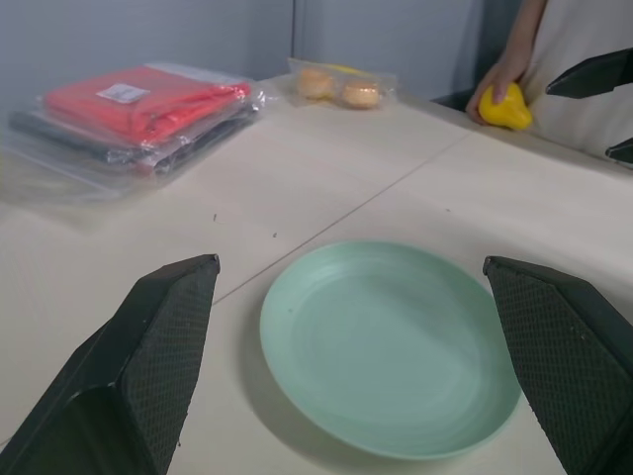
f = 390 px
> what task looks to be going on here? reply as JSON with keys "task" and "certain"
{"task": "probably tabletop pick and place, with a person handling a yellow object", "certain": false}
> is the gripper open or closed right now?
Open, jaws wide apart
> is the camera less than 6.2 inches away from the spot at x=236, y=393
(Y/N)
N
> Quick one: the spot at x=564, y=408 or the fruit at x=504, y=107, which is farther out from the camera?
the fruit at x=504, y=107
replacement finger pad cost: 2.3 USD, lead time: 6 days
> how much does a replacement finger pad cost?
A replacement finger pad costs 2.3 USD.
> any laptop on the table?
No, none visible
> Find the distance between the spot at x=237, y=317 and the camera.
11.7 inches
